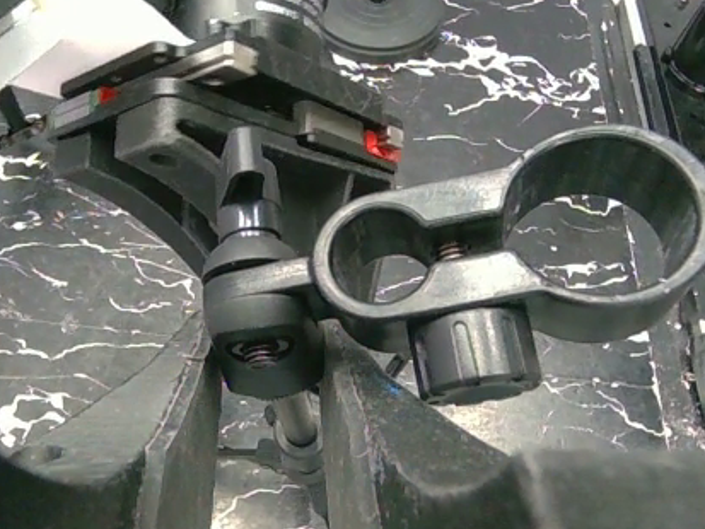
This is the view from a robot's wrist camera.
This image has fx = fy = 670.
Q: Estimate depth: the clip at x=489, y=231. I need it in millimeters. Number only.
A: 104
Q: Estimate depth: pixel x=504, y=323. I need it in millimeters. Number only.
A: 97
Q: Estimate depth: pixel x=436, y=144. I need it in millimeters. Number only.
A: 506
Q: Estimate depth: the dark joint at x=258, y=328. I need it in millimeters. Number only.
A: 111
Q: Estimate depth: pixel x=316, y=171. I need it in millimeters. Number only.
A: 199
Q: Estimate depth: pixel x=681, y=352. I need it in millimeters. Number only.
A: 448
